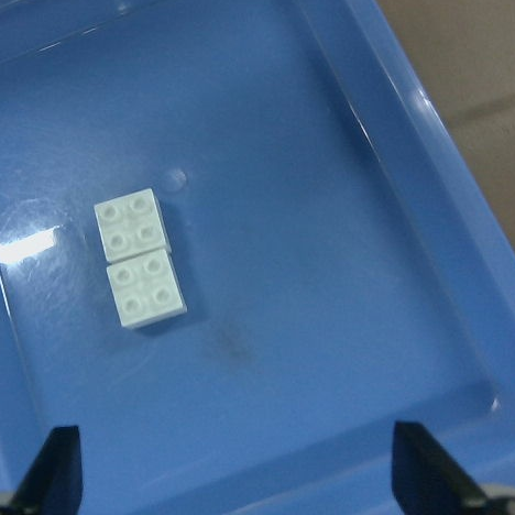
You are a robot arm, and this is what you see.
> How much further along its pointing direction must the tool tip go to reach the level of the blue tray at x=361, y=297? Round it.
0.11 metres
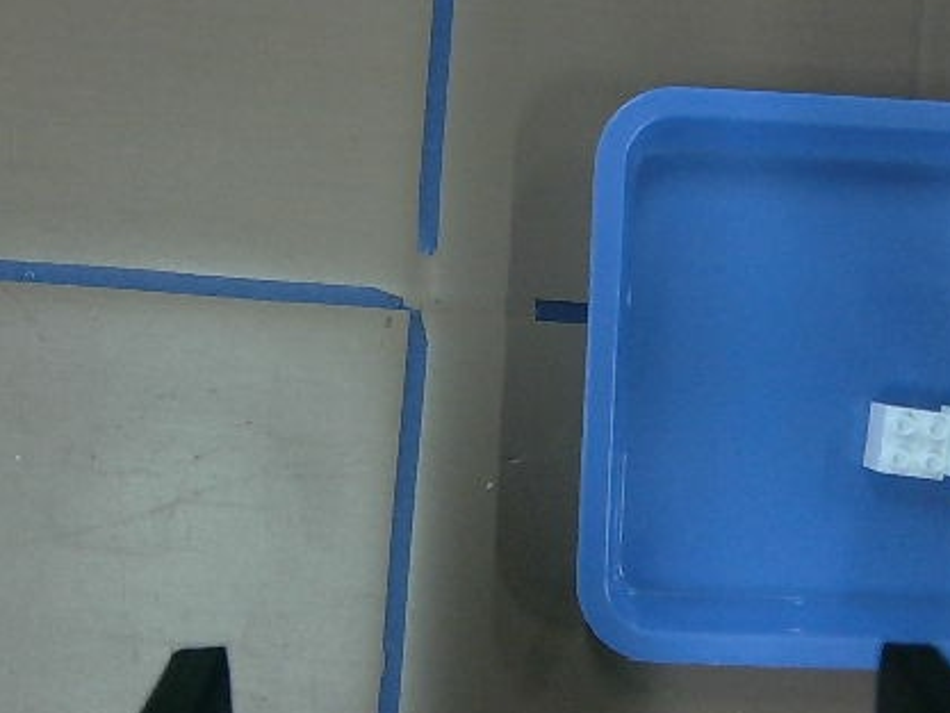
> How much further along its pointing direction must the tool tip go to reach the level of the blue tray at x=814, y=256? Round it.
0.37 metres
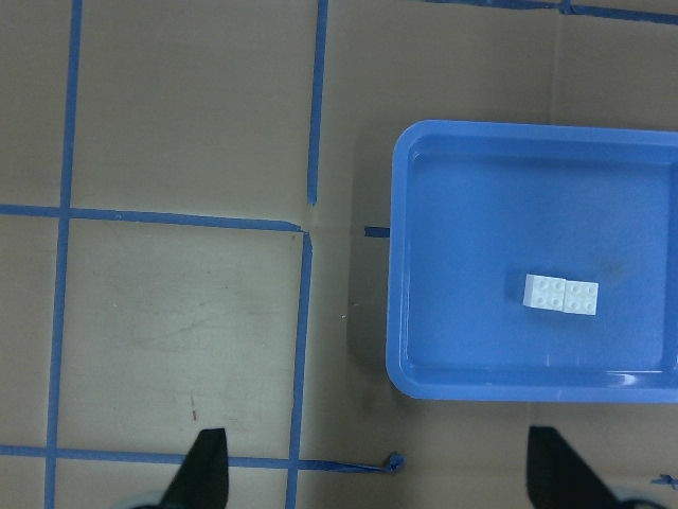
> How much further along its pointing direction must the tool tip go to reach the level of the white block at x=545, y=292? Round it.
0.33 metres
